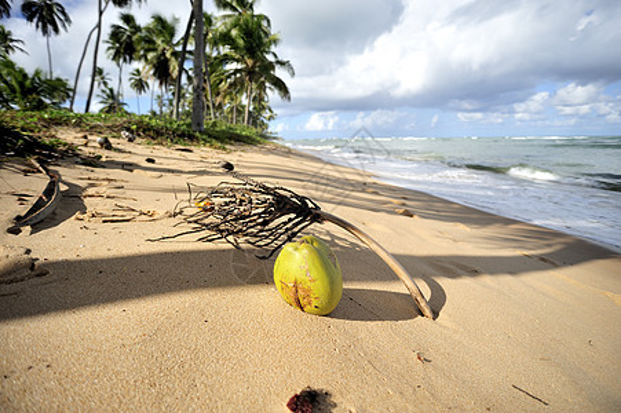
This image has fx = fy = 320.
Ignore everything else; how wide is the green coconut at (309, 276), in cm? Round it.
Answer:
roughly 19 cm
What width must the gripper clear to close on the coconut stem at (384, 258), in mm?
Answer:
It measures about 28 mm.
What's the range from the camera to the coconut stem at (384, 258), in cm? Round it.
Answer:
Somewhere near 102 cm.
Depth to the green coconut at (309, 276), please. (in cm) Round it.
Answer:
Somewhere near 92 cm.
